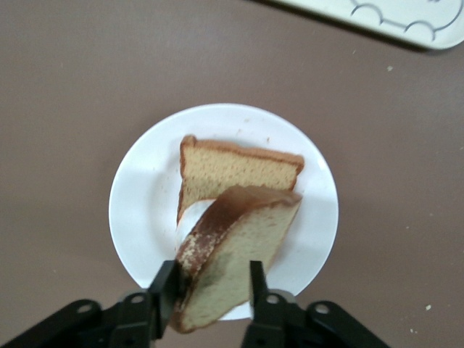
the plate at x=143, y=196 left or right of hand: left
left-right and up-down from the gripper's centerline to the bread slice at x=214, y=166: left: 1 cm, up: 6 cm
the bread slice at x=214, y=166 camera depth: 26 cm
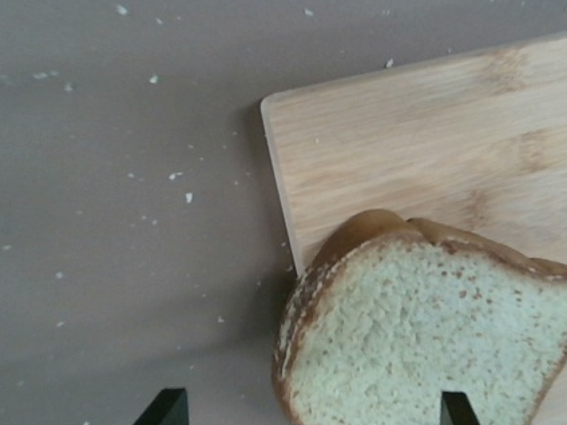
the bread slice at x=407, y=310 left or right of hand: right
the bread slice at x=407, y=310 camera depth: 21 cm
